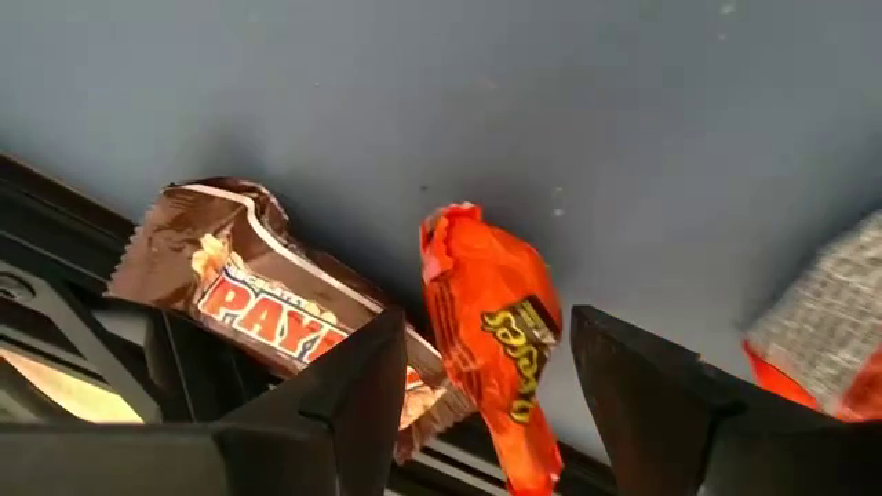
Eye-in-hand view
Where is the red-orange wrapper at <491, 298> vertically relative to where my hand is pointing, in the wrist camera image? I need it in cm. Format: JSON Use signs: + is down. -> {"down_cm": -1.6}
